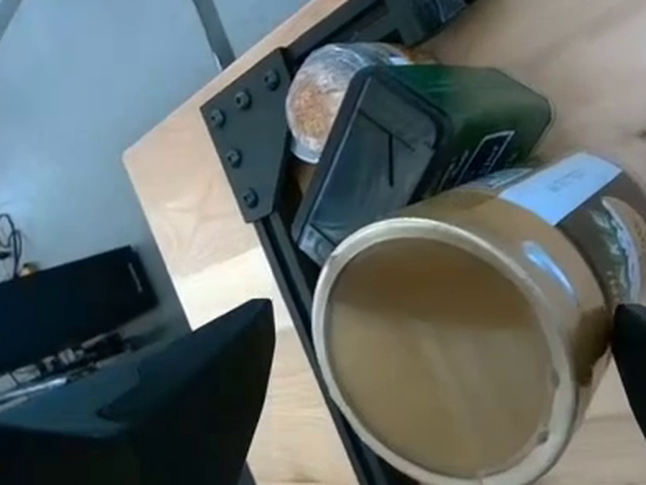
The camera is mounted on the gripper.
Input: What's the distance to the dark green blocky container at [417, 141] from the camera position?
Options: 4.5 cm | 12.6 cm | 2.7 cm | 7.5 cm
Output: 12.6 cm
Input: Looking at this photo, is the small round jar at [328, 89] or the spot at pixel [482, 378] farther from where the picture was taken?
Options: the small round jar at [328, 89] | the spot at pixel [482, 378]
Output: the small round jar at [328, 89]
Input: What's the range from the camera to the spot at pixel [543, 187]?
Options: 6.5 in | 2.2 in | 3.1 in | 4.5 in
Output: 4.5 in
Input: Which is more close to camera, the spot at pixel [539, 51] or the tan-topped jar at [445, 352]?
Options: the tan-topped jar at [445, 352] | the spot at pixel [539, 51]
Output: the tan-topped jar at [445, 352]
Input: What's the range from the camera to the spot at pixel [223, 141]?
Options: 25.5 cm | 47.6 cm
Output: 25.5 cm
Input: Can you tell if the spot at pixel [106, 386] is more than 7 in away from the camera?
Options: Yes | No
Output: No
